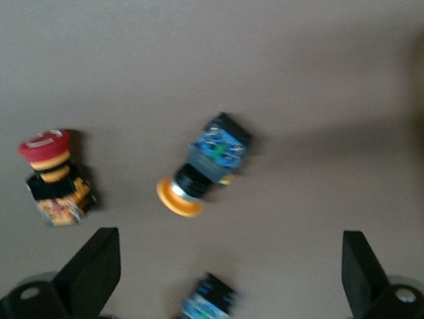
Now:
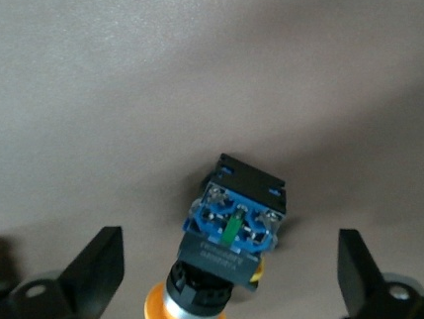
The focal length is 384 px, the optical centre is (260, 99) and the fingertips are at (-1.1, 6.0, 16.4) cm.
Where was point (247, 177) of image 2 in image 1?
[232, 127]
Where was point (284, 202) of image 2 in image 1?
[248, 144]
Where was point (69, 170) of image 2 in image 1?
[132, 101]
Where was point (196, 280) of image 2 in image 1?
[192, 175]
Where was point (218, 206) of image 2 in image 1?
[214, 137]
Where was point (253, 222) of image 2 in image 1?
[230, 150]
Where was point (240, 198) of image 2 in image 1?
[226, 135]
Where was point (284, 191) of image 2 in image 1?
[250, 139]
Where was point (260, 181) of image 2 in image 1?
[239, 131]
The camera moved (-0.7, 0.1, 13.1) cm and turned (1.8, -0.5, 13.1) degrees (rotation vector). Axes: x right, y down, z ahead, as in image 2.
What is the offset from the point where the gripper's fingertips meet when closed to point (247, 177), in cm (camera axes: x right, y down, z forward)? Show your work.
Same point in image 1: (232, 127)
Lens distortion: small
With the camera's turn undone = (232, 127) rotated by (-1.8, 0.5, -13.1) degrees = (244, 144)
Parallax in y = 144 − 177 = -33 px
Pixels from centre = 144 − 99 = 45 px
Depth = (focal length × move down − pixels from centre × move ahead) / parallax = (384 × 0.1 − 45 × 13.1) / (-33) = (38.4 − 589.5) / (-33) = -551.1 / (-33) = 16.7 cm
Right of the camera = (x − centre x) × depth / focal length = (247 − 260) × 16.7 / 384 = -0.6 cm
Down from the camera = (y − centre y) × depth / focal length = (177 − 99) × 16.7 / 384 = 3.4 cm
Offset = (right, down, depth) − fingertips = (-0.6, 3.4, 16.7) − (-1.1, 6.0, 16.4) = (0.5, -2.6, 0.3) cm
Between the fingers? no
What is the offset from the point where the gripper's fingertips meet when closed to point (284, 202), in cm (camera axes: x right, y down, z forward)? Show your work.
Same point in image 1: (248, 144)
Lens distortion: small
With the camera's turn undone = (248, 144) rotated by (-1.8, 0.5, -13.1) degrees = (263, 157)
Parallax in y = 157 − 202 = -45 px
Pixels from centre = 157 − 99 = 58 px
Depth = (focal length × move down − pixels from centre × move ahead) / parallax = (384 × 0.1 − 58 × 13.1) / (-45) = (38.4 − 759.8) / (-45) = -721.4 / (-45) = 16.0 cm
Right of the camera = (x − centre x) × depth / focal length = (284 − 260) × 16.0 / 384 = 1.0 cm
Down from the camera = (y − centre y) × depth / focal length = (202 − 99) × 16.0 / 384 = 4.3 cm
Offset = (right, down, depth) − fingertips = (1.0, 4.3, 16.0) − (-1.1, 6.0, 16.4) = (2.1, -1.7, -0.4) cm
Between the fingers? maybe
